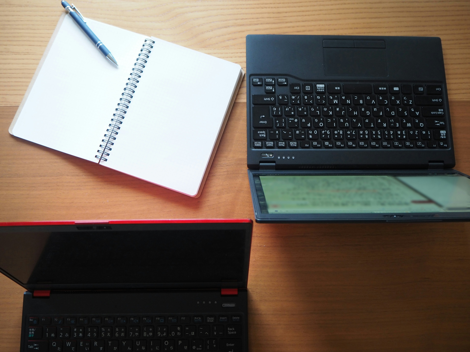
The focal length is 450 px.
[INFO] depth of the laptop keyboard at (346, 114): 66.3 centimetres
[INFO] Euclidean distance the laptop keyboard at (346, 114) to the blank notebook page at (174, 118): 25.7 centimetres
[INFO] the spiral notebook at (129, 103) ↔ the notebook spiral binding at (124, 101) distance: 0.8 centimetres
